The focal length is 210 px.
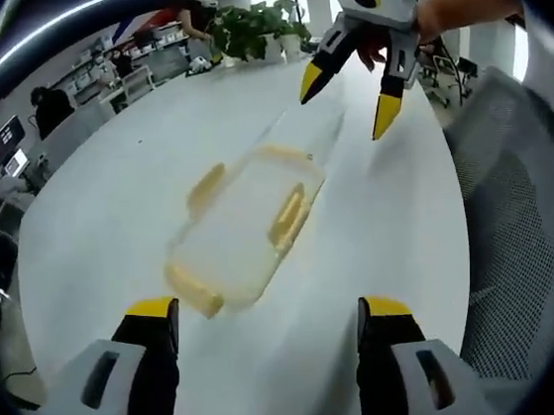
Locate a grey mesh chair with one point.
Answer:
[515, 240]

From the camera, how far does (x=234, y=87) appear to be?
51.3cm

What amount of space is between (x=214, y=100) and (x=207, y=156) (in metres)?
0.27

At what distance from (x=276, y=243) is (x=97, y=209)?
1.095 ft

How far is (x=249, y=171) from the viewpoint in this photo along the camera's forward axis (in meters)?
0.26

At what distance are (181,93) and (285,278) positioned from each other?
2.416 ft

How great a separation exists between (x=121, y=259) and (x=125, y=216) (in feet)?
0.24

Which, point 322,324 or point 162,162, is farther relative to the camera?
point 162,162

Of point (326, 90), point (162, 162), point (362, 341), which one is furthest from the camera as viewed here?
point (326, 90)

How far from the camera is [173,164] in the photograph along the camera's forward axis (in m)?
0.30

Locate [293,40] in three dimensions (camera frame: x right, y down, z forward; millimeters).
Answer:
(61, -603, 580)

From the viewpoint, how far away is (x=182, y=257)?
0.19 meters

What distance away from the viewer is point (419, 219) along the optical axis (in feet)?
0.57

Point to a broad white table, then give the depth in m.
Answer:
[114, 200], 0.275 m

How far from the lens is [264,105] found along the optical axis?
1.261 ft

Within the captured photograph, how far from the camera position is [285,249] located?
0.583 ft

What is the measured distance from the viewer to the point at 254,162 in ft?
0.87

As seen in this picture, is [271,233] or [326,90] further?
[326,90]

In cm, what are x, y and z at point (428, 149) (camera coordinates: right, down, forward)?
(22.1, -8.3, 23.9)
